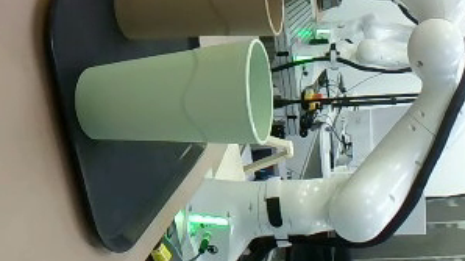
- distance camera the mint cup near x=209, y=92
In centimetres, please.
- ~41.6 centimetres
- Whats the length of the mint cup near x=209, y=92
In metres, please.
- ~0.166 metres
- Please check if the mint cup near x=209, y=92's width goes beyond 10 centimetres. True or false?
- False
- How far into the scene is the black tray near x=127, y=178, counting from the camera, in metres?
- ~0.598 metres
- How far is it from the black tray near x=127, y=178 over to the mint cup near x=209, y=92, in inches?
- ~8.7 inches
